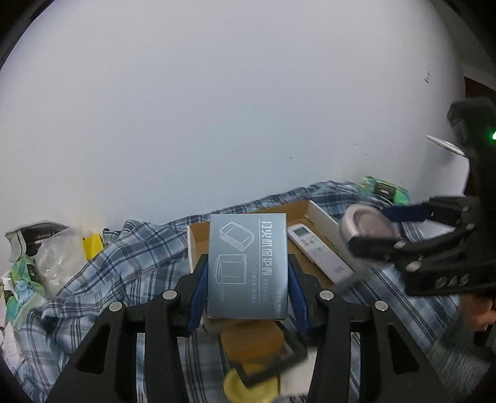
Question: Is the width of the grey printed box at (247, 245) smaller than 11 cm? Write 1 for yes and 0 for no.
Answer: 1

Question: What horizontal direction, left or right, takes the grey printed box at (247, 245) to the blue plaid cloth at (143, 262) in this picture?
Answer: left

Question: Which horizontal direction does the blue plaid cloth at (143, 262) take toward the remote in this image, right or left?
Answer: right

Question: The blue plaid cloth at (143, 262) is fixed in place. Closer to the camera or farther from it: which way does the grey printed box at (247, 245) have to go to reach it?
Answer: farther

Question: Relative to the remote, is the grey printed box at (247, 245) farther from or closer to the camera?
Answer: closer

